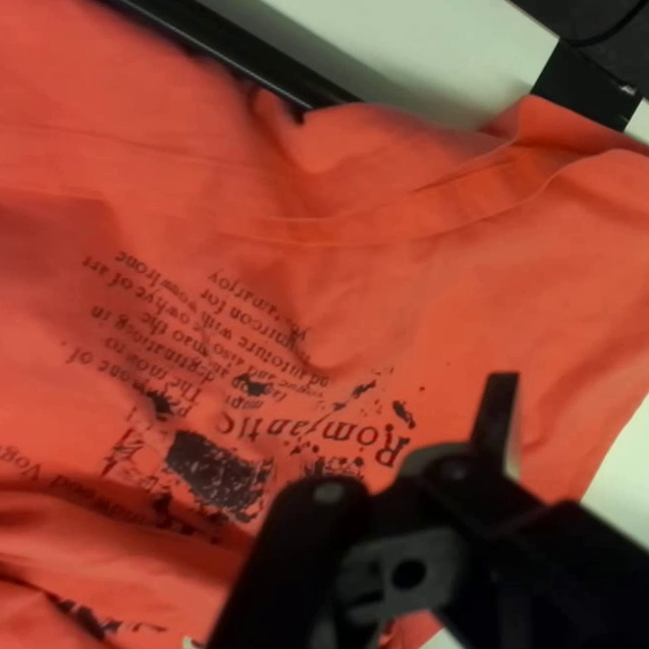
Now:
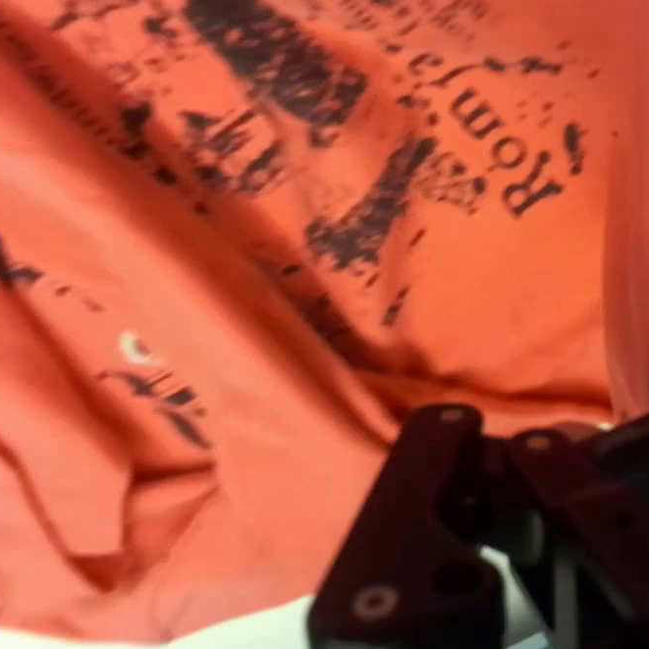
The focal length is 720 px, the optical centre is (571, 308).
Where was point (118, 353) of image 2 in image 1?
out of view
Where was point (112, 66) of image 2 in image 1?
[142, 480]
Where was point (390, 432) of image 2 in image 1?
hidden
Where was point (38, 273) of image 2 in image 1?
[118, 622]
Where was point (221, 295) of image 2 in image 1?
hidden
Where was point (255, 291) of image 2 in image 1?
hidden
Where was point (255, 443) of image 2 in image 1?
out of view
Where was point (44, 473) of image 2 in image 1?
out of view
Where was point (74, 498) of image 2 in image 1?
out of view
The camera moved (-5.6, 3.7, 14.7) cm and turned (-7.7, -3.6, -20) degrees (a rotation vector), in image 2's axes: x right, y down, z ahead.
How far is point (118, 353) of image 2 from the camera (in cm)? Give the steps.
In image 1: out of view, so can't triangulate
Estimated depth ≈ 27.1 cm
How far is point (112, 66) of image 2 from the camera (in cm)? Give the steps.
In image 1: (142, 480)
Lens distortion: small
With the camera's turn undone = (142, 480) rotated by (7.7, 3.6, 20) degrees = (189, 237)
Disparity in y = 237 - 66 = 171 px
Pixels from centre = 237 - 308 = -71 px
Depth = (focal length * move down - pixels from centre * move ahead) / disparity = (720 * 3.7 - (-71) * 14.7) / 171 = (2664 - (-1043.7)) / 171 = 3707.7 / 171 = 21.7 cm
